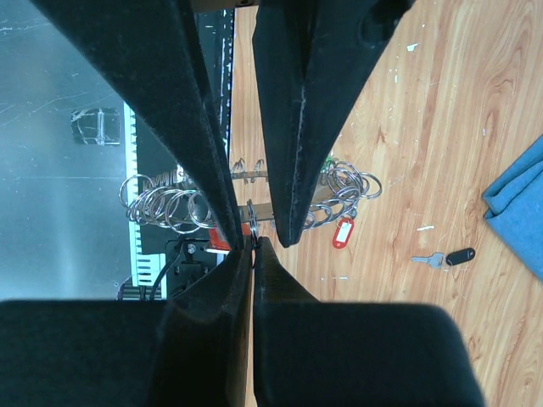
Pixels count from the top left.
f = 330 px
> Could you estimate how far point (39, 174) is from the camera? Use m.
0.420
> So how far is point (271, 312) from point (39, 174)? Use m.
0.488
> Work out how far point (494, 160) is from the camera's viewpoint. Use m.
0.471
> In this picture, how far from the camera is point (233, 234)? Use m.
0.107
> What depth does the camera see point (271, 312) at? Use m.
0.033
